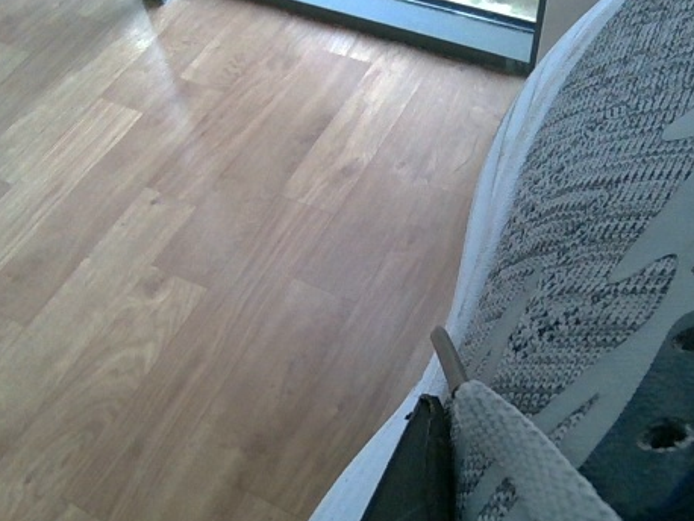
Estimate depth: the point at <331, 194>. 97.6 centimeters
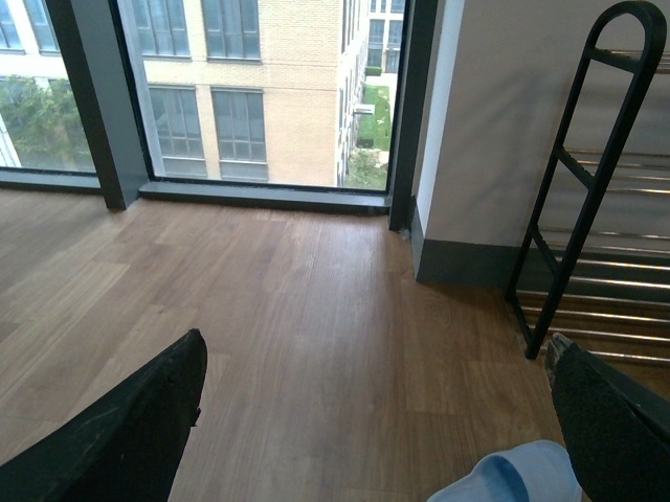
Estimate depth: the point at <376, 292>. 91.8 centimeters
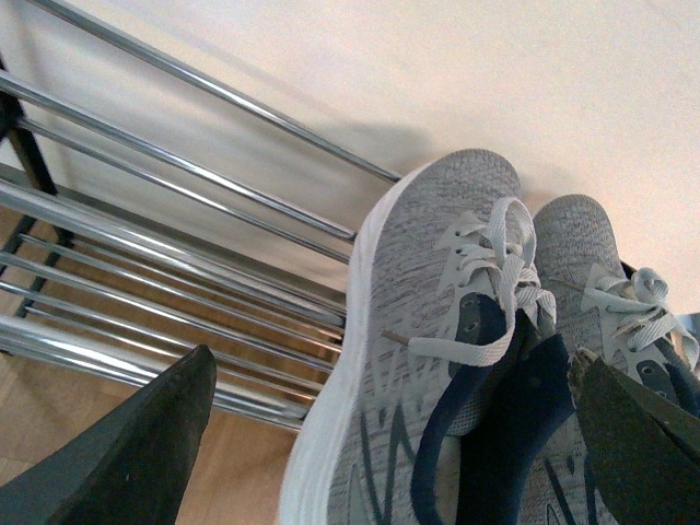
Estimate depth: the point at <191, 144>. 41.0 centimeters
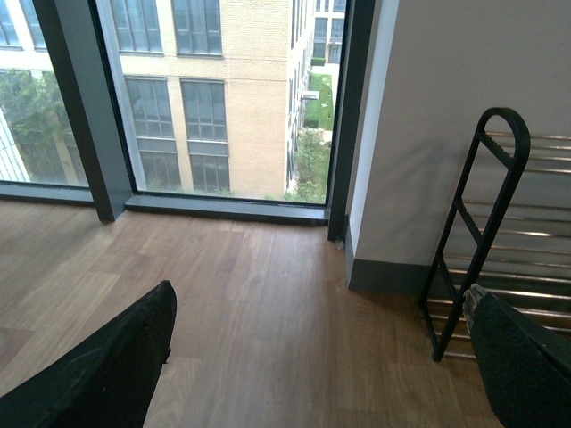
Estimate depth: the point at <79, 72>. 95.8 centimeters
